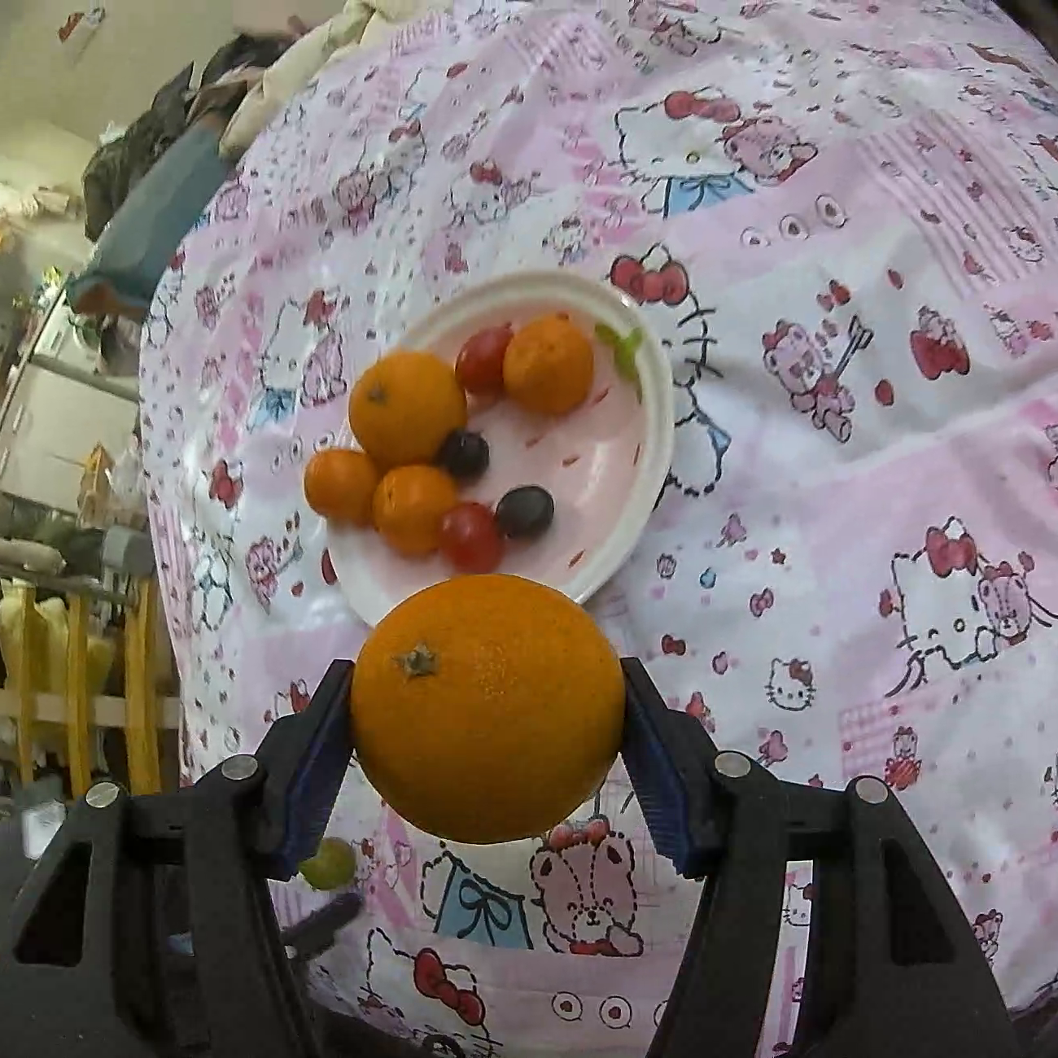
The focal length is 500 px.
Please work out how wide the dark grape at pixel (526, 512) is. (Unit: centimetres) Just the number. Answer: 2.6
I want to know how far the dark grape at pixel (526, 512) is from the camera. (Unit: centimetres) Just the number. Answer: 21.5
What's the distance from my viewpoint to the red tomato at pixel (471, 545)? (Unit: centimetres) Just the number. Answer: 22.1
